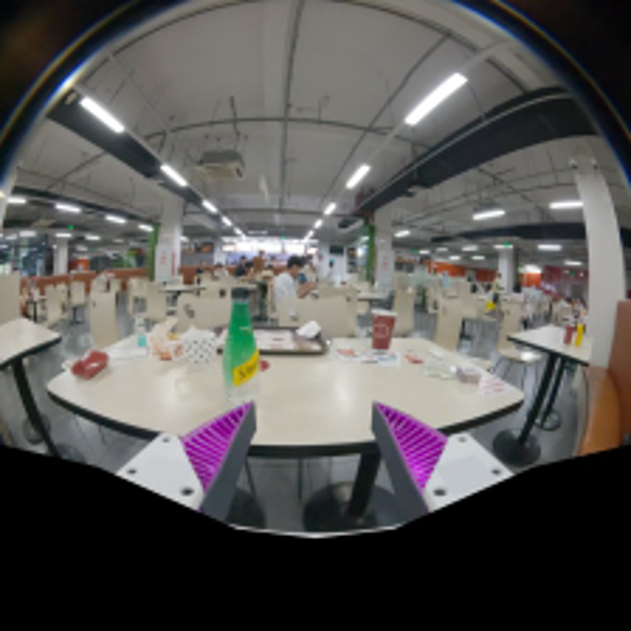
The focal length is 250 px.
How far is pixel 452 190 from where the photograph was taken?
4.893 metres

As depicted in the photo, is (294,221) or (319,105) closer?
(319,105)

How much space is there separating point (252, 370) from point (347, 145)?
4732mm

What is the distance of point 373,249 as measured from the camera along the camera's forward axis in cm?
729.6

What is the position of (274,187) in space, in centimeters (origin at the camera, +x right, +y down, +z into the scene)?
(-111.5, -333.3, 580.3)

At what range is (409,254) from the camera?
7.665 metres

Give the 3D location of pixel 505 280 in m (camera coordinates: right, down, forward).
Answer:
(6.328, -1.136, 6.369)

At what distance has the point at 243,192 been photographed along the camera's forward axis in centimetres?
603.0

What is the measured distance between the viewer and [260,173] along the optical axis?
16.312ft

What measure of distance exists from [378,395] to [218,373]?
0.373 meters

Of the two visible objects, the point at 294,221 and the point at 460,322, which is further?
the point at 294,221

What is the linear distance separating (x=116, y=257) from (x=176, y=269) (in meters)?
2.993

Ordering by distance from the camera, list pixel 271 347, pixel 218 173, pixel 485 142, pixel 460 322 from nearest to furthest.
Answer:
pixel 271 347 → pixel 460 322 → pixel 485 142 → pixel 218 173

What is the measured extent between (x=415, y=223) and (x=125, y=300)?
9.493 metres

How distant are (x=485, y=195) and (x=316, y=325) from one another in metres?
6.294

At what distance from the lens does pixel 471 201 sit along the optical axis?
510.1 centimetres

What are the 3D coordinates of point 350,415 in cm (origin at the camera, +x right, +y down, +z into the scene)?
(6.0, 18.0, 41.0)

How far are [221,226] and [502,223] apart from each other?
9034 mm

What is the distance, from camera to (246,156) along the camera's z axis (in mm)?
4177

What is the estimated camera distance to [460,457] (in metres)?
0.072

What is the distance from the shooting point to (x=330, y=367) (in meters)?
0.639

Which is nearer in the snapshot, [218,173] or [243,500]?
[243,500]

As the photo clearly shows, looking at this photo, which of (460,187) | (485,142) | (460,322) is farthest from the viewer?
(460,187)
